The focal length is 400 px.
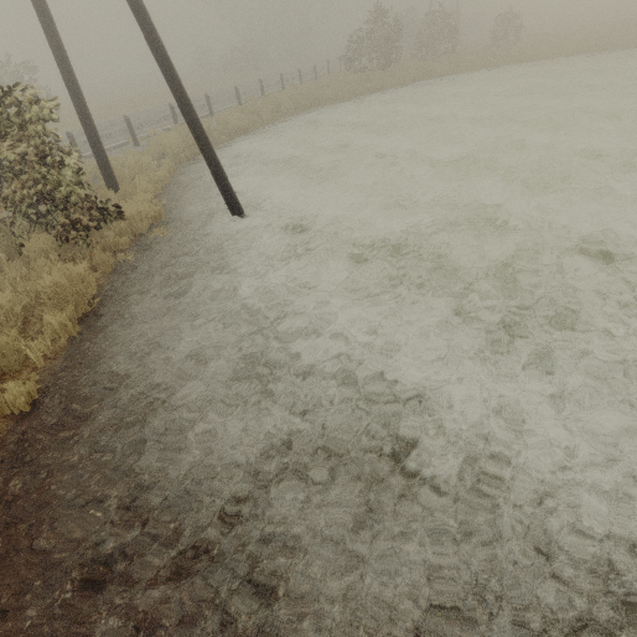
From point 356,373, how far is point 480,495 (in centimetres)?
174

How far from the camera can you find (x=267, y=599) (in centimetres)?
262

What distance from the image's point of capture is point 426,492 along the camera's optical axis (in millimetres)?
3108

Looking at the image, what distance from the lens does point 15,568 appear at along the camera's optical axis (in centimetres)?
299

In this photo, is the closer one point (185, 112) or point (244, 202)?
point (185, 112)

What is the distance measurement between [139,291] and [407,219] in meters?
4.98

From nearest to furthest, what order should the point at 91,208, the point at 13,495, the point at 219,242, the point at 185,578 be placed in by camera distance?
1. the point at 185,578
2. the point at 13,495
3. the point at 91,208
4. the point at 219,242

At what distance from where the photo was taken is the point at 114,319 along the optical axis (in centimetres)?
579

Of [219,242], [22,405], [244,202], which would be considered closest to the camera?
[22,405]

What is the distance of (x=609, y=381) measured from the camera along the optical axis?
3.85 metres

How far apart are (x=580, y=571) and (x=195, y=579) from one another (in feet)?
8.62

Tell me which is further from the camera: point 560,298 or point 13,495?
point 560,298

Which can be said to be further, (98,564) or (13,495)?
(13,495)

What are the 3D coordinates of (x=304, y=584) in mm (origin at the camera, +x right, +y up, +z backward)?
(-94, -1819, -2658)

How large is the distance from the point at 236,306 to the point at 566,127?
12.2 meters

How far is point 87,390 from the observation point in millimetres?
4564

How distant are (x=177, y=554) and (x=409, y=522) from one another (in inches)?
68.8

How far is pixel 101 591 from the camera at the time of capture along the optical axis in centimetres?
278

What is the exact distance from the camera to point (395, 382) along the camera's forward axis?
164 inches

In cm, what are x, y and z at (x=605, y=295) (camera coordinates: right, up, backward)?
(372, 29, -502)

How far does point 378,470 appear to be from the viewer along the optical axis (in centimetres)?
332

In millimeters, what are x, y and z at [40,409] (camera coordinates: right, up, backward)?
(-3027, -998, -4396)
